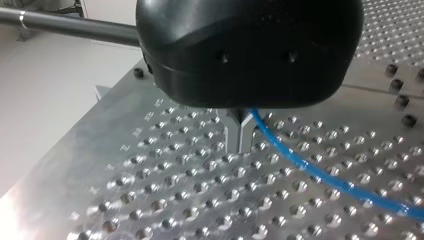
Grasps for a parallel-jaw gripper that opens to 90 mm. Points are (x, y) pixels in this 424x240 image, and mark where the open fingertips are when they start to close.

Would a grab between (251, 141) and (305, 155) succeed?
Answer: No

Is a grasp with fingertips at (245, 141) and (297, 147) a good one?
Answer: No

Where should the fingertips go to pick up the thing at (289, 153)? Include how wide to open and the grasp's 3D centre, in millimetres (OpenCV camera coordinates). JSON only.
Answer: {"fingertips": [[269, 160], [288, 138]], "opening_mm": 28, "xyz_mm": [47, 16, 220]}

